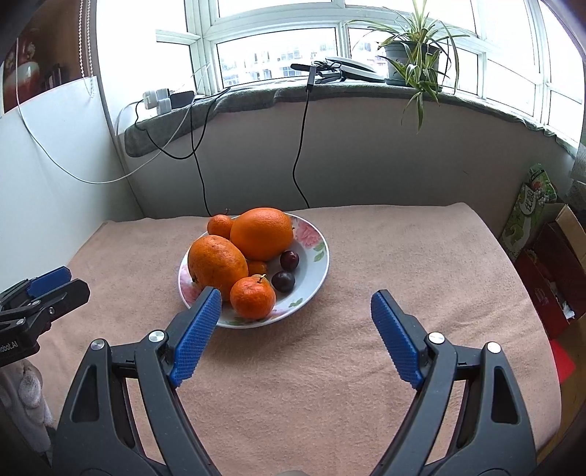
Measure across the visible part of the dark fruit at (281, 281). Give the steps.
Actual size ≈ 2.4 cm
Edge pixels: (271, 279), (294, 284)
Size in the image = √((294 − 271)² + (284 − 279)²) = 24 px
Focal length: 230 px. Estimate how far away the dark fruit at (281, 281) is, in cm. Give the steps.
Depth = focal length × actual size ÷ size in the image = 230 × 2.4 ÷ 24 = 23.0 cm
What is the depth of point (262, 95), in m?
0.38
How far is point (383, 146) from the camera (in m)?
0.42
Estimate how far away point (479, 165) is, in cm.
41.1
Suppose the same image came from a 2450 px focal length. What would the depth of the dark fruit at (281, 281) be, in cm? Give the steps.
Depth = focal length × actual size ÷ size in the image = 2450 × 2.4 ÷ 24 = 245.0 cm
